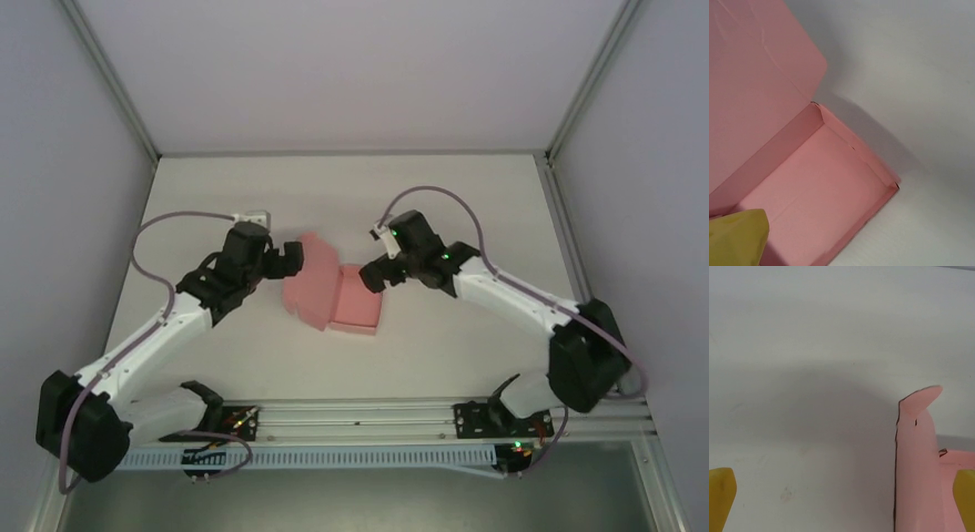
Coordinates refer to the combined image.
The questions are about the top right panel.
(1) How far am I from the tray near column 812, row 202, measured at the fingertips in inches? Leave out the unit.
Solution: 5.6
